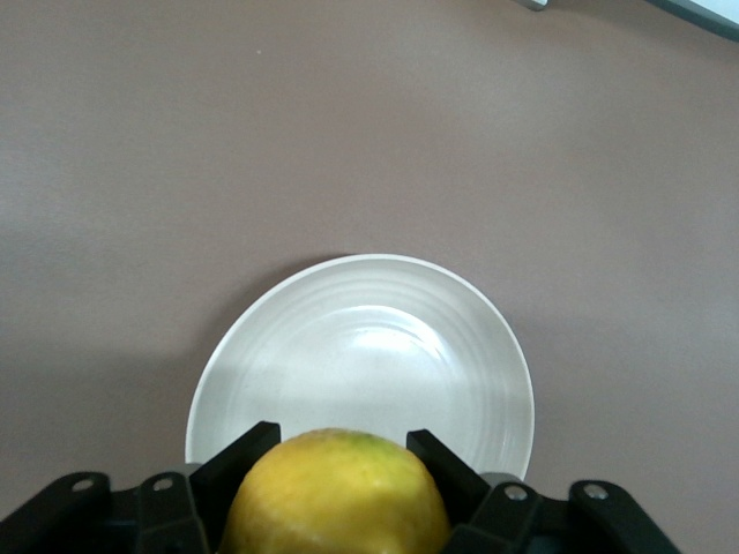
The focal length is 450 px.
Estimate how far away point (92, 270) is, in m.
0.224
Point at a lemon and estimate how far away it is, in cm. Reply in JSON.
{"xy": [329, 491], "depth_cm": 10.3}
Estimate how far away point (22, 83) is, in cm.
21.5
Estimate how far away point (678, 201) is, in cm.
33.9
